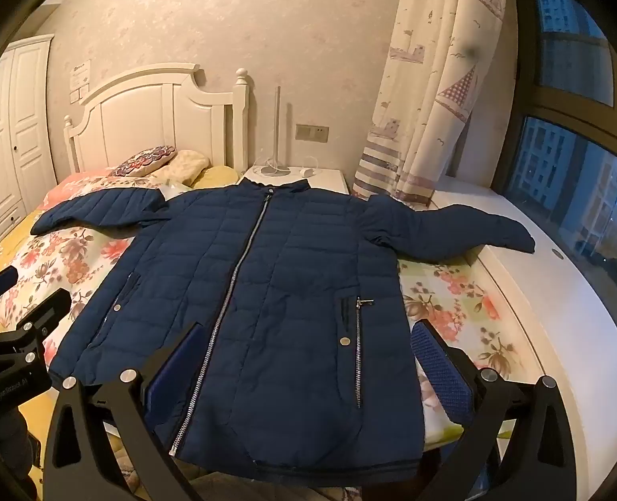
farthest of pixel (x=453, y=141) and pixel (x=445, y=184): pixel (x=445, y=184)
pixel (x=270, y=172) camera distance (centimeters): 120.7
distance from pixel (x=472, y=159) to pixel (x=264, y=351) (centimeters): 96.1
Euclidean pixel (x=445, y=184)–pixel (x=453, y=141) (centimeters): 18.9
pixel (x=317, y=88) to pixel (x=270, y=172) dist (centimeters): 51.2
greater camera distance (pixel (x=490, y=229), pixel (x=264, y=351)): pixel (x=490, y=229)
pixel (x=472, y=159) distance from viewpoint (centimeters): 74.5
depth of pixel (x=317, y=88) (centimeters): 106.0
